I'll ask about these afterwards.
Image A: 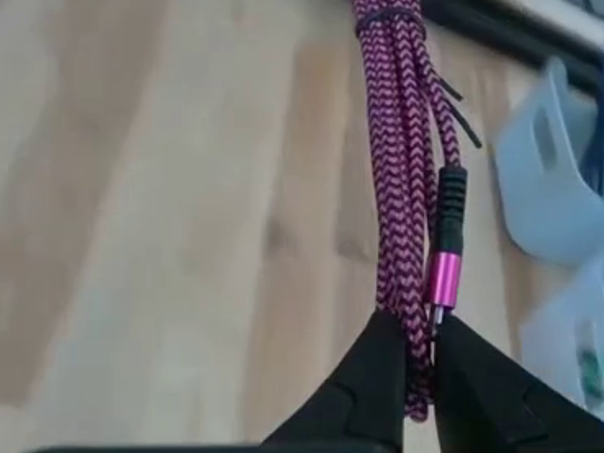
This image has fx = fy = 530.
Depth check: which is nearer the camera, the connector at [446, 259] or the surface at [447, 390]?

The surface at [447, 390]

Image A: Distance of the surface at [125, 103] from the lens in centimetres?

Around 33.4 centimeters

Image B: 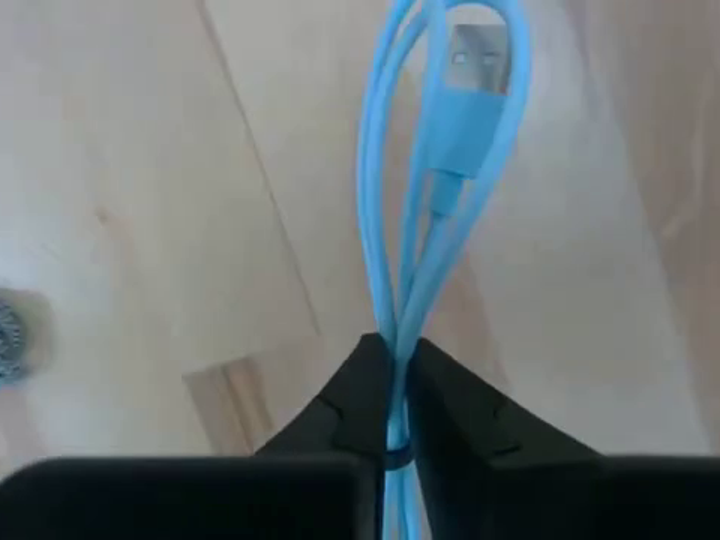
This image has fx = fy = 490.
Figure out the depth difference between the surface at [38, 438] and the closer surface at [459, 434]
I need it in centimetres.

Around 8.6 centimeters

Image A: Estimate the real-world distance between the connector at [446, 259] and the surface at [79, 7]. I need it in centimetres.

Around 34.3 centimeters

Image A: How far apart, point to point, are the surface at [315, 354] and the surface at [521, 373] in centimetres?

Around 22.3 centimeters

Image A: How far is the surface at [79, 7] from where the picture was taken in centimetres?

Around 36.1 centimeters

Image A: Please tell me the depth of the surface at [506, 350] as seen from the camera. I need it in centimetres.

Around 33.4 centimeters

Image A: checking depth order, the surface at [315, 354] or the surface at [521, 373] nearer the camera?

The surface at [521, 373]

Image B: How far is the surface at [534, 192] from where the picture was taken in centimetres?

Around 12.3 centimeters

